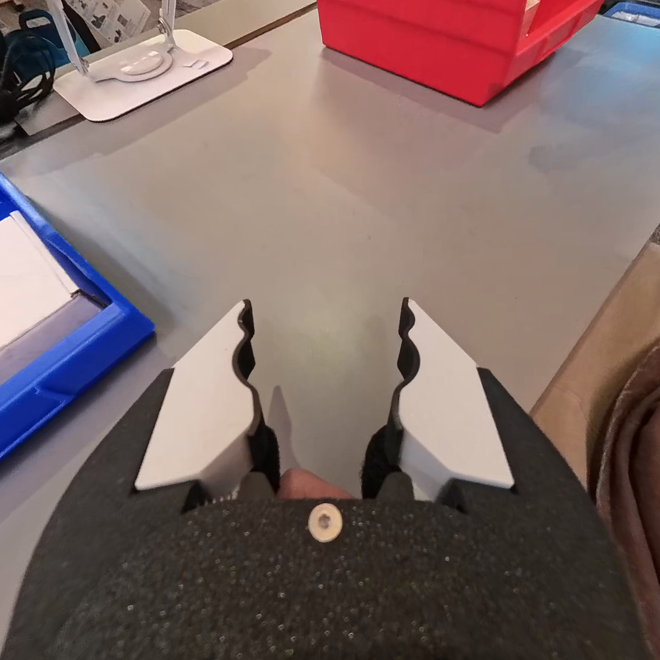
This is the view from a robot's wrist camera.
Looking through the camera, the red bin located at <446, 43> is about thirty centimetres away.
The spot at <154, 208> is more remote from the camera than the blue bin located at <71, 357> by twelve centimetres.
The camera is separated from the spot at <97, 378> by eighteen centimetres.
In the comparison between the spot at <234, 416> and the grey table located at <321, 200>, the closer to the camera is the spot at <234, 416>.
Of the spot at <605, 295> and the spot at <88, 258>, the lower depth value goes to the spot at <605, 295>.
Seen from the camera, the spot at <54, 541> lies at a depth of five centimetres.
